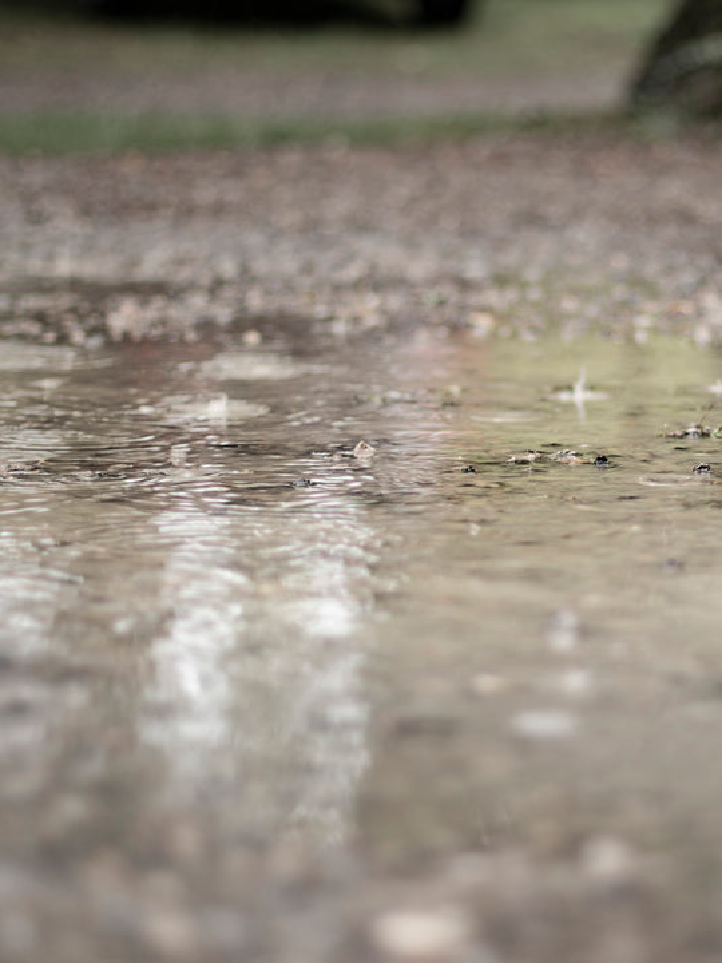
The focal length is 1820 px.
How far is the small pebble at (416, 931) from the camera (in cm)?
219.3
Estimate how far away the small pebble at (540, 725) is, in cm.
282.0
